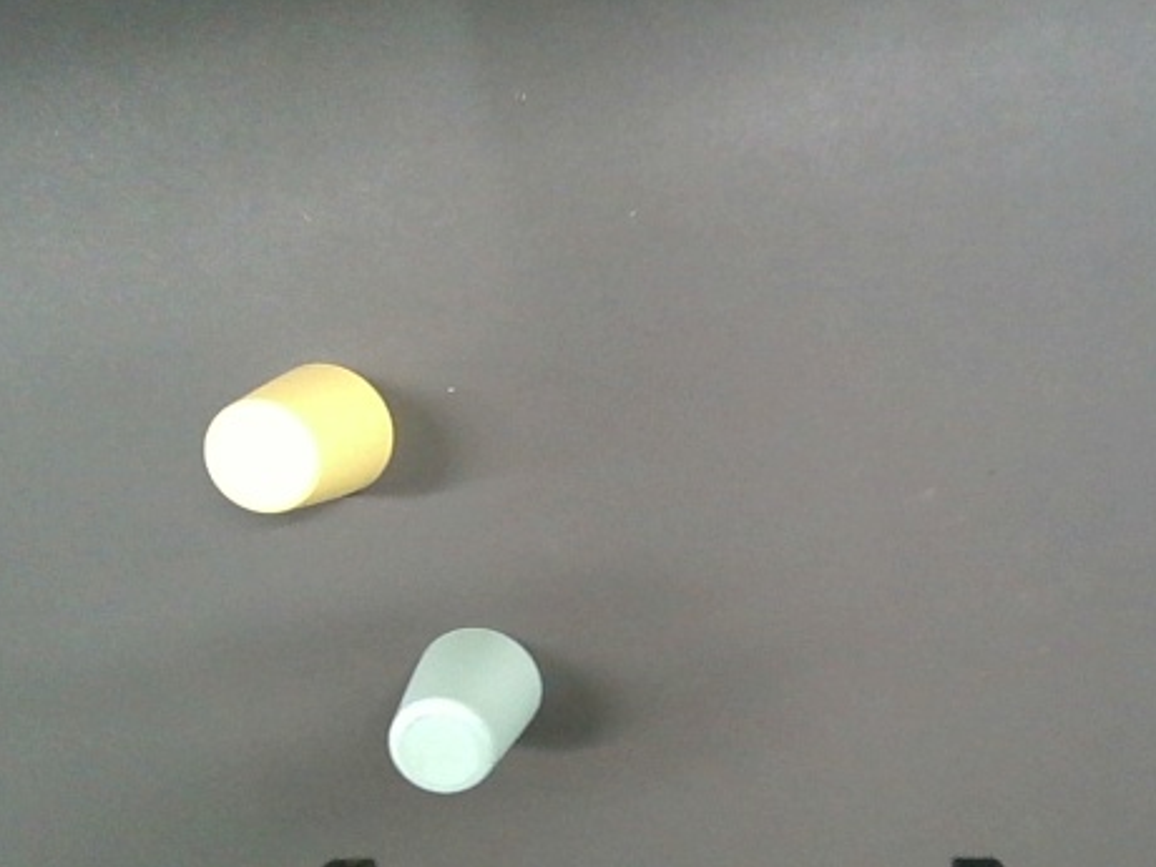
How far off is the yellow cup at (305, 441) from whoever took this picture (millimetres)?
474 mm
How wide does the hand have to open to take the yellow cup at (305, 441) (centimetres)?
6.6 cm
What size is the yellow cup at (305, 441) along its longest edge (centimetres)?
10.1 cm
